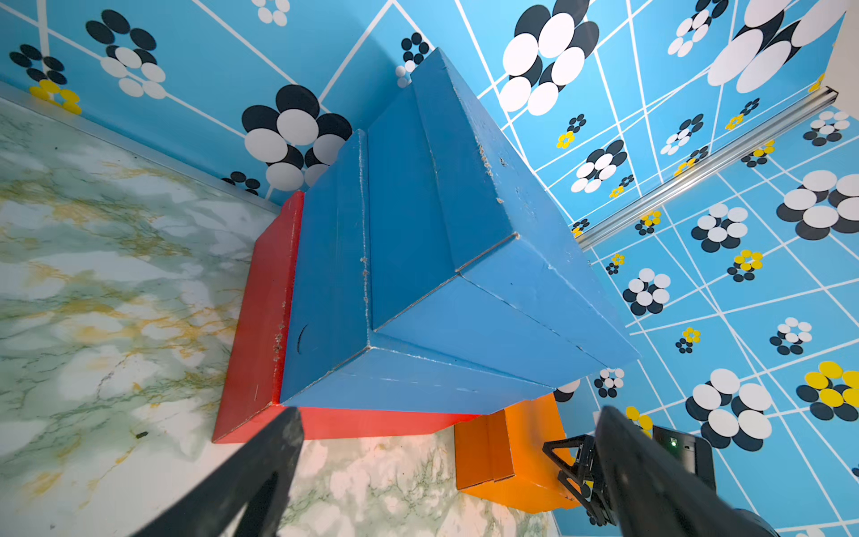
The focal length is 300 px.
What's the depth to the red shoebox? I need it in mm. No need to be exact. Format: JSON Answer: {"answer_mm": 265}
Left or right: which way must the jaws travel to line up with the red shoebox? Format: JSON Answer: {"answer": "left"}
